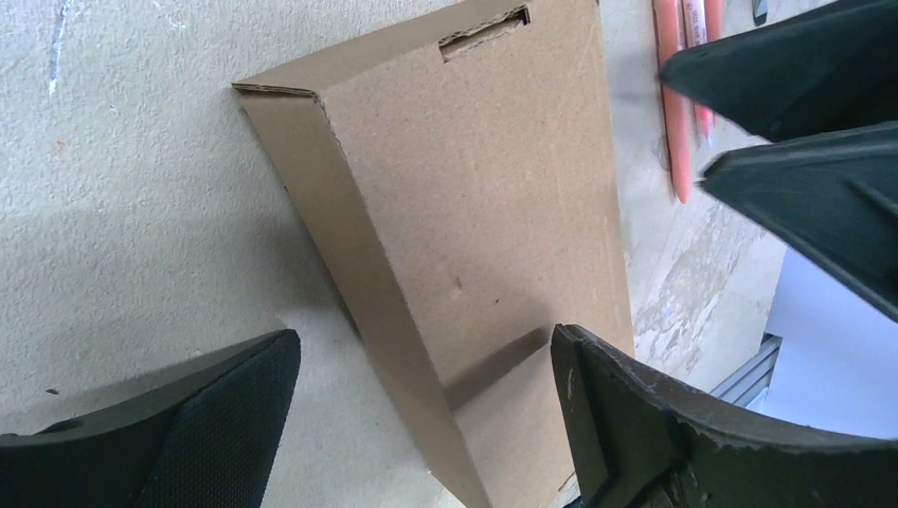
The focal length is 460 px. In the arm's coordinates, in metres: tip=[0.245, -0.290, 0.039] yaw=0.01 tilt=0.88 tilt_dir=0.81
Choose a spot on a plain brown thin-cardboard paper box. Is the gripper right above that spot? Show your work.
Plain brown thin-cardboard paper box: pixel (431, 126)
Going straight down, the gripper lands at: (431, 332)
Offset right in the image ≈ -0.018 m
Offset up in the image ≈ 0.064 m
Image right, in the arm's axes = (cos(yaw), sin(yaw)) = (cos(0.01), sin(0.01)) = (1.000, 0.010)
Image up, in the arm's axes = (-sin(yaw), cos(yaw)) = (-0.010, 1.000)
Move = offset right × image right + offset up × image up = -0.018 × (1.000, 0.010) + 0.064 × (-0.010, 1.000) = (-0.019, 0.064) m
Target = tip + move = (0.245, -0.290) + (-0.019, 0.064) = (0.226, -0.226) m
Length of the move = √((-0.019)² + 0.064²) = 0.067 m
Lined up (within 0.02 m)? 0.067 ≥ 0.02, so no
